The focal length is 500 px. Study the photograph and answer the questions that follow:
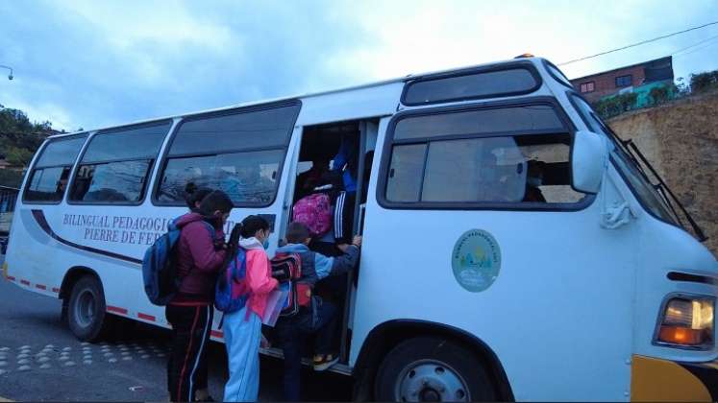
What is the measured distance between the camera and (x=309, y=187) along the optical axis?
5.03m

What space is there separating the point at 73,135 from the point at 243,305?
17.4 feet

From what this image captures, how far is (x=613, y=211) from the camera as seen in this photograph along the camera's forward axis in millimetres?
2979

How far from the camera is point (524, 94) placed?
3.48 meters

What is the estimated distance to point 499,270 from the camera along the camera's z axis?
329 centimetres

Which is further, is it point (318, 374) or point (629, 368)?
point (318, 374)

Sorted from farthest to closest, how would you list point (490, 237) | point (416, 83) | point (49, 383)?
point (49, 383)
point (416, 83)
point (490, 237)

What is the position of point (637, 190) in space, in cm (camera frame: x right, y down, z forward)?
(176, -7, 318)

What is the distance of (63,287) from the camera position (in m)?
6.79

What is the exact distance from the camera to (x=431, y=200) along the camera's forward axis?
3.71 metres

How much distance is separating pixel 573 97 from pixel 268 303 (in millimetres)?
2723

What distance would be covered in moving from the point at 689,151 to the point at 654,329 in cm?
1167

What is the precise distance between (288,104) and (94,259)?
3.41m

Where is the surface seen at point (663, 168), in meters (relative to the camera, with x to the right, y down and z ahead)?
(7.70, -0.84, 12.70)

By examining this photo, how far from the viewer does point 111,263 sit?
6090 millimetres

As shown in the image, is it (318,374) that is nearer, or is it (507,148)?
(507,148)

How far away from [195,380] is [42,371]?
7.27 ft

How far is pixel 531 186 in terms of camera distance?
133 inches

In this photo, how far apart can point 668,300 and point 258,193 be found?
3.48 metres

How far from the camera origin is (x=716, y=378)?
9.21 feet

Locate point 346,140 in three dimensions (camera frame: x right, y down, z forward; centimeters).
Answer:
(-12, -61, 499)

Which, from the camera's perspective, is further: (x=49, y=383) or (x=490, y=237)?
(x=49, y=383)

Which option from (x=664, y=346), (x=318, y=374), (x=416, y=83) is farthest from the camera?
(x=318, y=374)
